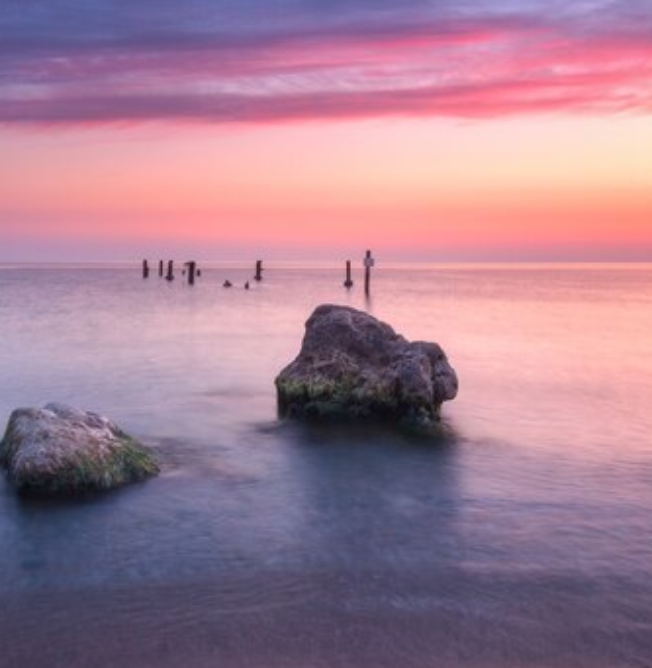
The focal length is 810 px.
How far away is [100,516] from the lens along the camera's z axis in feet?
35.3

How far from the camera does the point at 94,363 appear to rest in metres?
26.5

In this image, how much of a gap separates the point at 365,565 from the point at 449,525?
1973mm

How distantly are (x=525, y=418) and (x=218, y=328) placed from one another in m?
23.4

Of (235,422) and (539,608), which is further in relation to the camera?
(235,422)

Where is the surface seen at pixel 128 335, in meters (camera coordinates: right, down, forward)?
(-8.89, 0.12, 35.43)

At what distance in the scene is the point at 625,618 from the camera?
821 centimetres

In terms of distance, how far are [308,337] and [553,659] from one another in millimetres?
12251

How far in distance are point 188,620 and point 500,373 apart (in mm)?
20254

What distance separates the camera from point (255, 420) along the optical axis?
18.0 m

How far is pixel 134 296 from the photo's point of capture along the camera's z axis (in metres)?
65.7

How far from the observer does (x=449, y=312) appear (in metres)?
55.4

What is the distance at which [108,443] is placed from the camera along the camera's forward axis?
1262cm

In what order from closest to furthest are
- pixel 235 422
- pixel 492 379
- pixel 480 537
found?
pixel 480 537
pixel 235 422
pixel 492 379

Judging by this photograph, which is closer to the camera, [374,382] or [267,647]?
[267,647]

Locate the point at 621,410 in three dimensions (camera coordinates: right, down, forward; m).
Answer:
(7.09, 1.89, 20.36)

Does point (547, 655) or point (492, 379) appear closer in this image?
point (547, 655)

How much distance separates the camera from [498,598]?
8591mm

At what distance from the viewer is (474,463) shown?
1470 centimetres

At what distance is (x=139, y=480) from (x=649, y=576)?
7261mm

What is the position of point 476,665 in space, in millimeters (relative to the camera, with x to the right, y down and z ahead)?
(1291, 2879, 7081)

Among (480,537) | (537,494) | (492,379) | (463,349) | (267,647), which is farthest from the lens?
(463,349)

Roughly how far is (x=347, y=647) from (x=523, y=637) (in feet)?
5.55
